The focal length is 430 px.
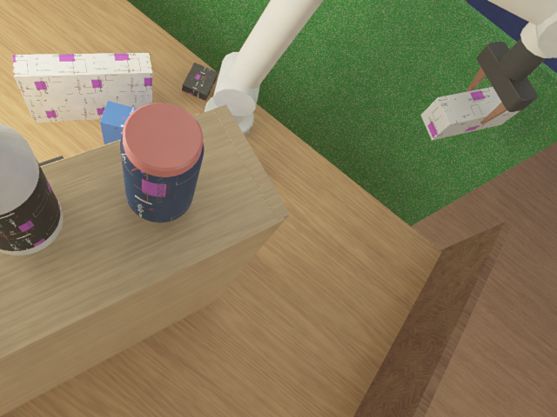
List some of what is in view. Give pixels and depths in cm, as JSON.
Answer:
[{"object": "box", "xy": [199, 81], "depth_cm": 118.9}, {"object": "jar", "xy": [161, 161], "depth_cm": 34.3}]

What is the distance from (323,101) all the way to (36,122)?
909mm

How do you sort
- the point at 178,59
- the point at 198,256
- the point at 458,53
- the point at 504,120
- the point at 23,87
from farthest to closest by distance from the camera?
the point at 178,59 > the point at 458,53 > the point at 504,120 > the point at 23,87 > the point at 198,256

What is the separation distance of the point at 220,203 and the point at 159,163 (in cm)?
14.4

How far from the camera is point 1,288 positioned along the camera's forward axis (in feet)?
1.288

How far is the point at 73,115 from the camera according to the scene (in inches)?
41.74

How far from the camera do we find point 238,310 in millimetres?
1023

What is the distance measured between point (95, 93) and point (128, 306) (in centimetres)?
69.7

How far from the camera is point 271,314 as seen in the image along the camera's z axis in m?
1.041

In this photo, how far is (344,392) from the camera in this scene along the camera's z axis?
1.023 metres

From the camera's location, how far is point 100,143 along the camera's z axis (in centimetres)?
107.7

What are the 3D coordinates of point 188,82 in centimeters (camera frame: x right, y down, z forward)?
(-24.4, -34.1, 117.8)

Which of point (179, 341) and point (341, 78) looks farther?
point (341, 78)

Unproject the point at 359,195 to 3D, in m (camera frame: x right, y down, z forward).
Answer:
(0.230, -0.036, 1.230)

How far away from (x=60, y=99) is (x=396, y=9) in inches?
33.95

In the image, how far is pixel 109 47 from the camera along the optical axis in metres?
1.181

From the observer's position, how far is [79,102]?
1.016 meters

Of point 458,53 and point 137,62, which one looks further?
point 458,53
